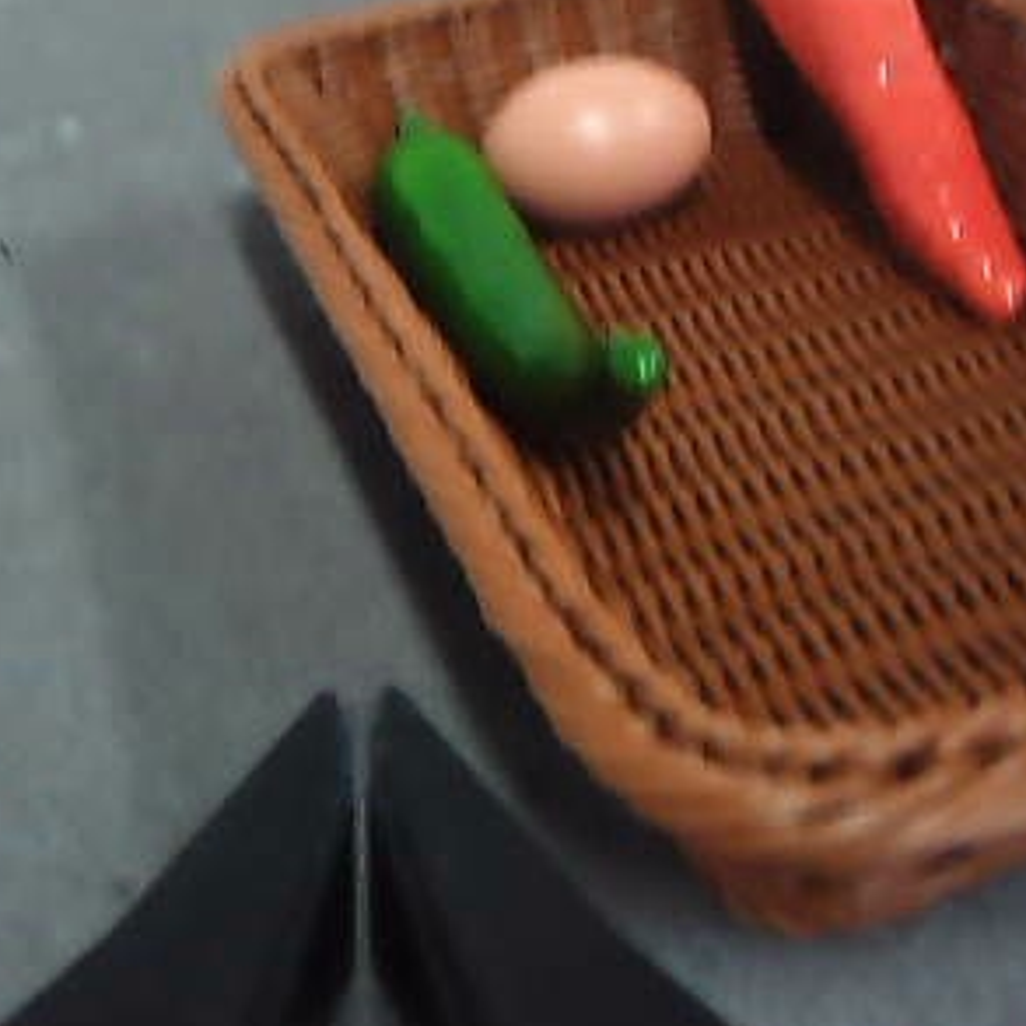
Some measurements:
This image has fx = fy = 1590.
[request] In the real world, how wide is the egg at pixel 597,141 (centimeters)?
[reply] 5.7 centimetres
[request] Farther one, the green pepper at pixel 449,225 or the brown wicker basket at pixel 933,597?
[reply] The green pepper
